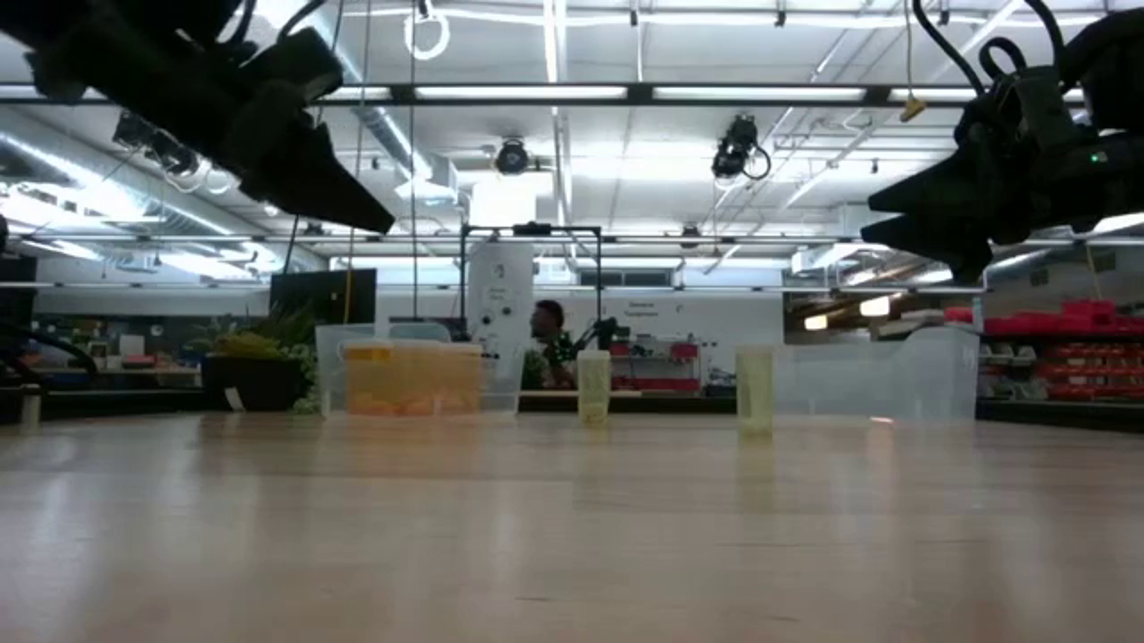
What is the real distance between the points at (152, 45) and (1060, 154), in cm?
53.8
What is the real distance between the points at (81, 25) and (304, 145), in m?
0.138
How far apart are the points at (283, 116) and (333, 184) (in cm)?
7.4
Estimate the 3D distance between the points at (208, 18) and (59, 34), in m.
0.092
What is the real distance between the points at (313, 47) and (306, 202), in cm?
10.6
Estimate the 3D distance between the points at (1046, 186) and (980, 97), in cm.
10.8
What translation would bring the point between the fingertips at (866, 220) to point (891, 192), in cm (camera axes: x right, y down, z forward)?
0.3, -1.5, -2.9
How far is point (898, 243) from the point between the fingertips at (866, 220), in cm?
3.5
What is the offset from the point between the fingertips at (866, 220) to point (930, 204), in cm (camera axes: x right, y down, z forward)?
2.0, -0.3, -4.7
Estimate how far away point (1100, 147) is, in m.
0.382
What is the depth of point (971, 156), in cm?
39.0
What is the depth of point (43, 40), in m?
0.367
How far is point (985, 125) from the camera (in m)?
0.430
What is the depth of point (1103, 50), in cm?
39.4
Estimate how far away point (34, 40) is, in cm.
36.5
